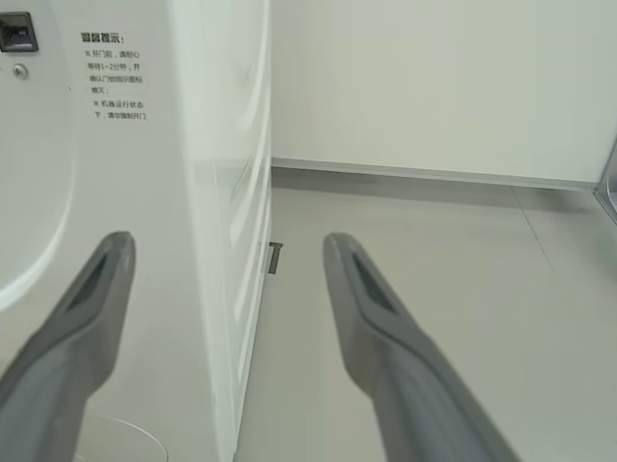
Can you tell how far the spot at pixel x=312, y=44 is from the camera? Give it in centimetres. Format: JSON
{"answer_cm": 76.1}
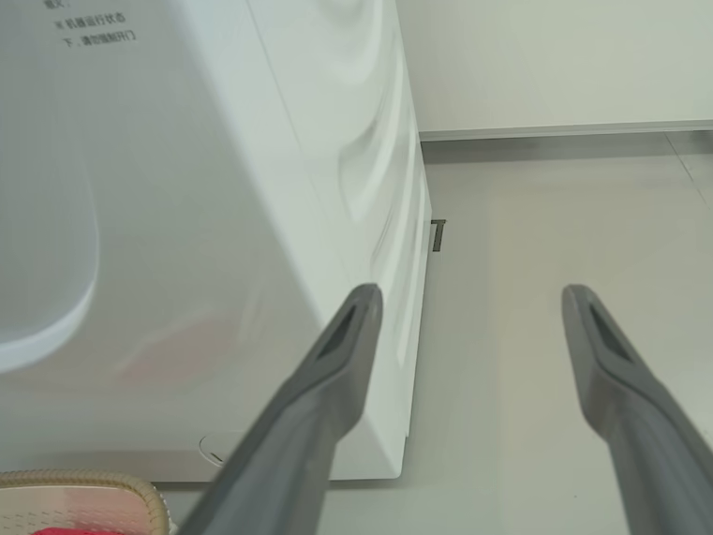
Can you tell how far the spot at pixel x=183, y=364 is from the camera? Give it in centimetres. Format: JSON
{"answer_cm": 31.9}
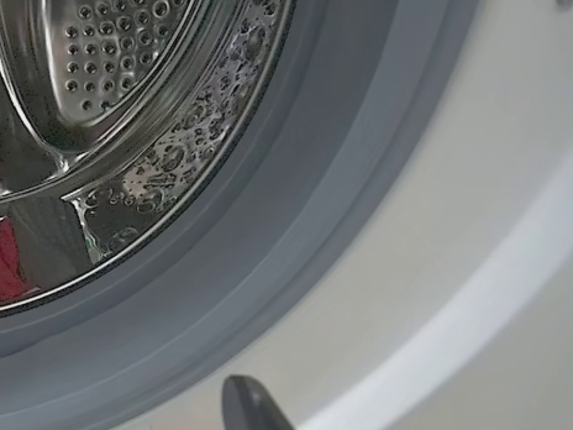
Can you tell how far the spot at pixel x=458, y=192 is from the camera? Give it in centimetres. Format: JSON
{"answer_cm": 22.2}
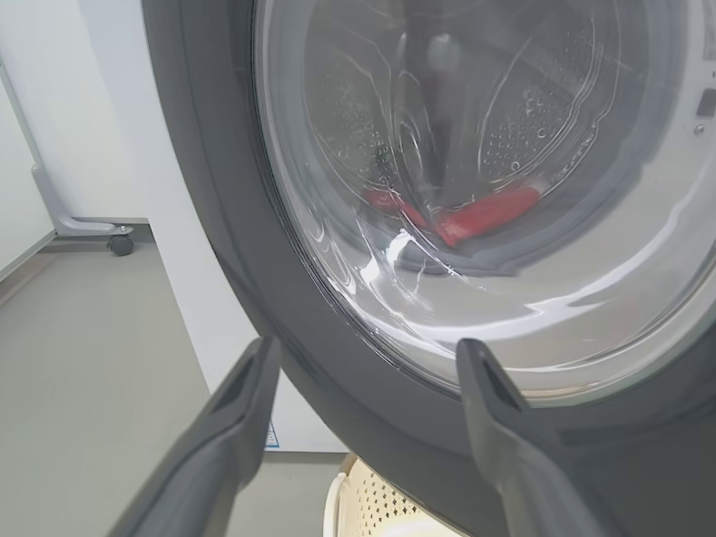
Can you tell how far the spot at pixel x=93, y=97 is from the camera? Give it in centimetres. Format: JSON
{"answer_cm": 89.2}
